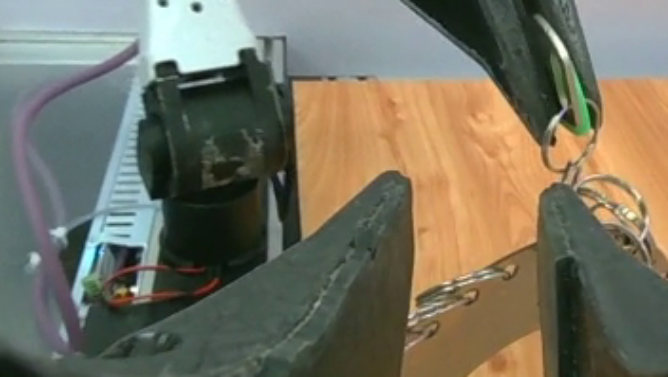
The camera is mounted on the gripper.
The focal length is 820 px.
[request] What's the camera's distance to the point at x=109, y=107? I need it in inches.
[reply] 29 inches
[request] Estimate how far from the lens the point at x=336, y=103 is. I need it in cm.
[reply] 75 centimetres
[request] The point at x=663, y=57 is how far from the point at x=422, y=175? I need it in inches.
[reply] 15 inches
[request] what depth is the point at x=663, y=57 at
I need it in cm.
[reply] 85 centimetres
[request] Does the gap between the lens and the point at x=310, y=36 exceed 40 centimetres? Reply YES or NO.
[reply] YES
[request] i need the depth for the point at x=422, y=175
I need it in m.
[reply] 0.67 metres
